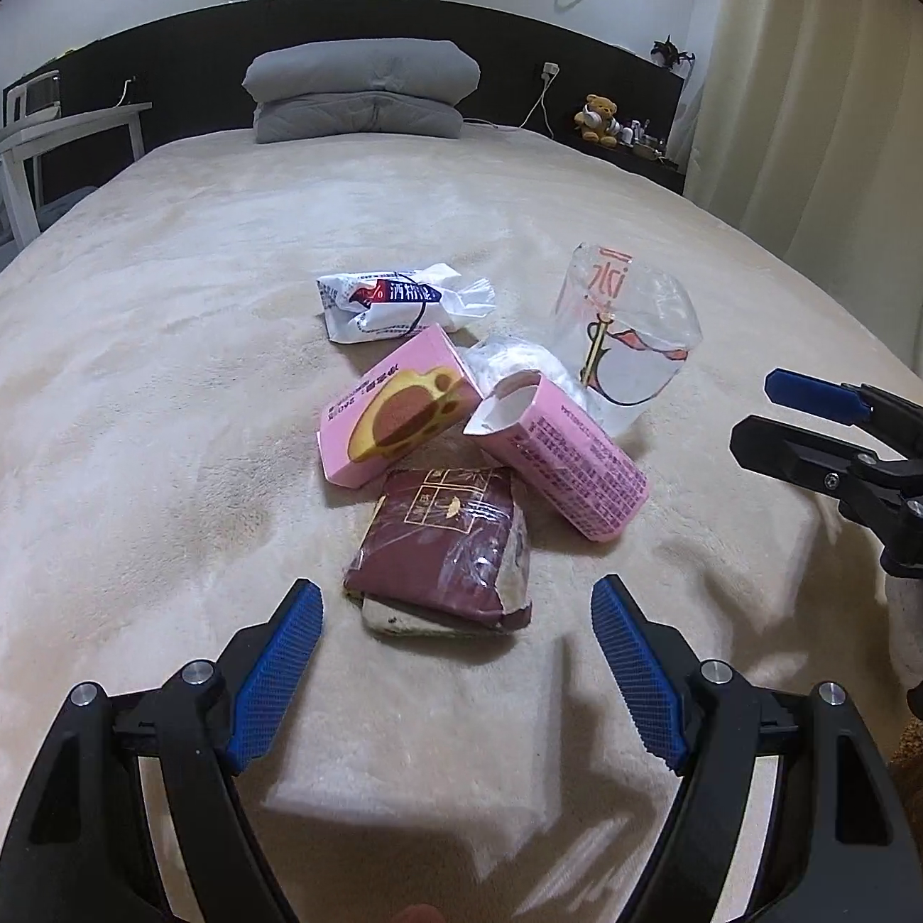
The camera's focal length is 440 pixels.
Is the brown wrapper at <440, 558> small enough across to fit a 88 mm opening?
yes

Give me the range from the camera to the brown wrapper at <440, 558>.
around 126 mm

